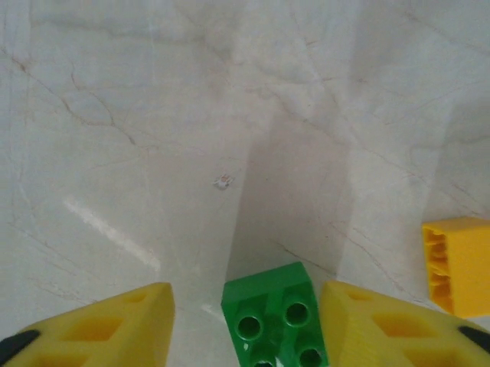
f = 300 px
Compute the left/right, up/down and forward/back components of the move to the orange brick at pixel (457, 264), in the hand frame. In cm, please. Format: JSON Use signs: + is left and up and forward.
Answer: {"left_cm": -7.2, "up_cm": 0.4, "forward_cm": 1.1}
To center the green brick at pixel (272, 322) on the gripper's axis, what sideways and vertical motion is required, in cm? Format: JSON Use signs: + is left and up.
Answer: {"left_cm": -0.9, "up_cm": -1.3}
